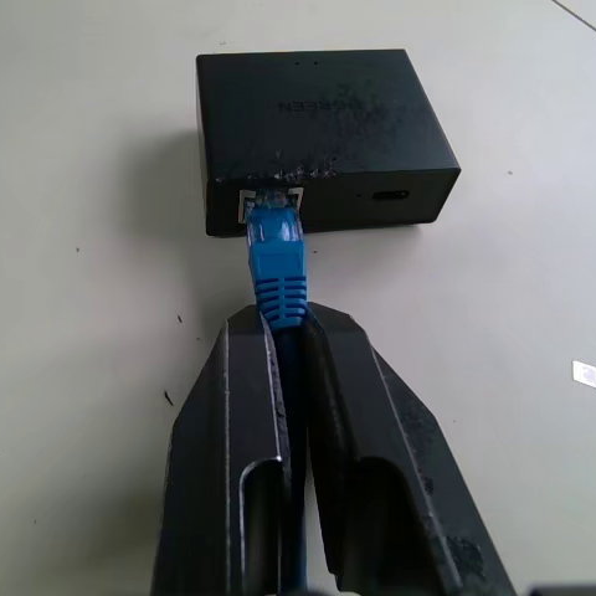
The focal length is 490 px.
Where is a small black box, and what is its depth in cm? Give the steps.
Pixel: (339, 127)
Opposite edges: (201, 146), (443, 134)
Size in the image = √((443 - 201)² + (146 - 134)²) = 242 px
Physical size ≈ 5.5 cm
Depth = focal length · physical size / size in the image = 490 · 5.5 / 242 = 11.1 cm
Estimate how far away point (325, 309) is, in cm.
8.9
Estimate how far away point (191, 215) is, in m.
0.122
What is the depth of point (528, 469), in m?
0.094
